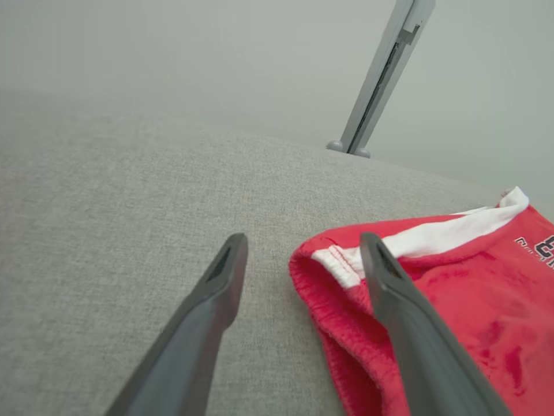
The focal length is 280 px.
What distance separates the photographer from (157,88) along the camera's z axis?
0.600 m

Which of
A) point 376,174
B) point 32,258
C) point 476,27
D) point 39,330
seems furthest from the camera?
point 476,27

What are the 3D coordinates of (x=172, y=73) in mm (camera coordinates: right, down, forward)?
(-201, -261, 583)

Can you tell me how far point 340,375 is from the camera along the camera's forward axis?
0.121 meters

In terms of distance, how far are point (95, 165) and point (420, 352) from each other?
23.3 centimetres

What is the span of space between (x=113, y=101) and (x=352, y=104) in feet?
1.634

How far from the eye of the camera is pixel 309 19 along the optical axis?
20.39 inches

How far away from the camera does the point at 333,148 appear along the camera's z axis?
0.677 metres

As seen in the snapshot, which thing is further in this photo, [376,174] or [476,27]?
[476,27]

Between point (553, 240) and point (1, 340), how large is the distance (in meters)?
0.394

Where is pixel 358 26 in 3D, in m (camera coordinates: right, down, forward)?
(0.152, -0.340, 0.522)

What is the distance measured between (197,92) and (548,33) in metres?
0.727

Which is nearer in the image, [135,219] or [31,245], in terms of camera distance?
[31,245]

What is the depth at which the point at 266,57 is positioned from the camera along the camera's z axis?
0.562m

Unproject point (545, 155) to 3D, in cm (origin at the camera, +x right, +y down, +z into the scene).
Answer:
(73.4, -14.7, 68.0)

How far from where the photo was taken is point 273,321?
0.477ft

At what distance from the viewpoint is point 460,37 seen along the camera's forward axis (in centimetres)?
52.0

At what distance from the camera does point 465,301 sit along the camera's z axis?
158mm

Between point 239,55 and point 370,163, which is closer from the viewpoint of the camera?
point 370,163

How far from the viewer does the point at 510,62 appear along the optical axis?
0.542 m

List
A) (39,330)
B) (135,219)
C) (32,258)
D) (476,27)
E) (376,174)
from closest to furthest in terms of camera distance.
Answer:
(39,330) < (32,258) < (135,219) < (376,174) < (476,27)

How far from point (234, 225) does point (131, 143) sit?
126mm

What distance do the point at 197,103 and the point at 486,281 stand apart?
1.982 ft
